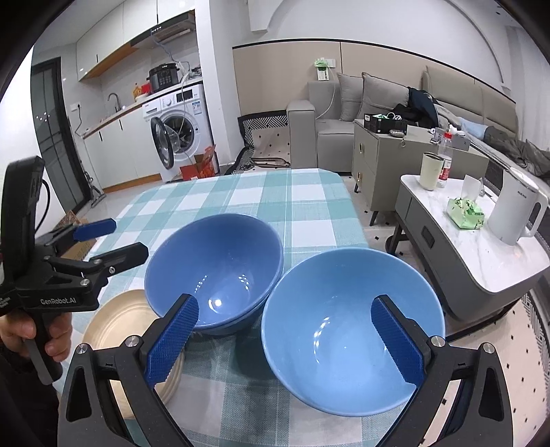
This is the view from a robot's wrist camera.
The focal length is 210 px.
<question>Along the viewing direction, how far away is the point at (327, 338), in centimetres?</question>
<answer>Its depth is about 22.0 cm.</answer>
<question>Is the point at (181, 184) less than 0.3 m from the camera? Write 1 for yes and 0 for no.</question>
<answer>0</answer>
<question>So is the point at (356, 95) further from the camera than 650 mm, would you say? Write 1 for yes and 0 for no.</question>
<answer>1</answer>
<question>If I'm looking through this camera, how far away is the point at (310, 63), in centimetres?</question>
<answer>148.7 cm or so.</answer>
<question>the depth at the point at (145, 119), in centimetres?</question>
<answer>134.3 cm.</answer>
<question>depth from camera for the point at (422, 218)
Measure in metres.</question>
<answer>Maybe 0.597 m.</answer>
